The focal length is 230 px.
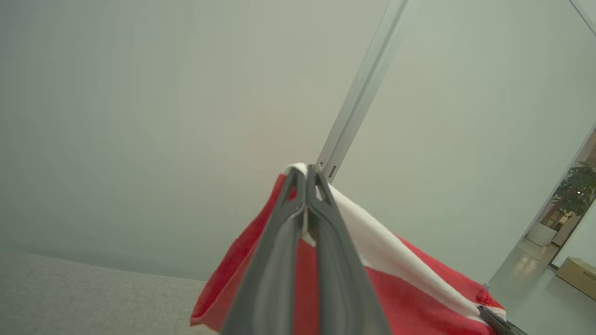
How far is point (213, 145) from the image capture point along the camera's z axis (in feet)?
1.639

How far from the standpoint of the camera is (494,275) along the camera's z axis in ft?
3.110

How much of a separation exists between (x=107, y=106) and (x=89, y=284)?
0.343 metres

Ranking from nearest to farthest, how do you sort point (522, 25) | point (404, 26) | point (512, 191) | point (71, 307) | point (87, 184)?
point (71, 307) < point (87, 184) < point (404, 26) < point (522, 25) < point (512, 191)

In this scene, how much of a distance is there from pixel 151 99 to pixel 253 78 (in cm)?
20.5

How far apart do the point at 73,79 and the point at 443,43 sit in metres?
0.831

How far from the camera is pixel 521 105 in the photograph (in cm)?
71.9

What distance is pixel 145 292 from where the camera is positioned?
0.237 m

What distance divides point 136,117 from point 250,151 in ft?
0.780

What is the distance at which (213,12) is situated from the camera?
419 millimetres

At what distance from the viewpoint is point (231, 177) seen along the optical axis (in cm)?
53.4

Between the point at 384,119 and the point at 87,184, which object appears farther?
the point at 384,119

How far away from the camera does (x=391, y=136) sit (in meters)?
0.626

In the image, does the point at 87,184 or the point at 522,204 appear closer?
the point at 87,184

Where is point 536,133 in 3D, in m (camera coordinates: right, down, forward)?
(0.851, -0.094, 0.776)

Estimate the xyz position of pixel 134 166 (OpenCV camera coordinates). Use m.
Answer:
(-0.346, 0.015, 0.470)

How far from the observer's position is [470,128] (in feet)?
2.267

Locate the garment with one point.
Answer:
(409, 288)
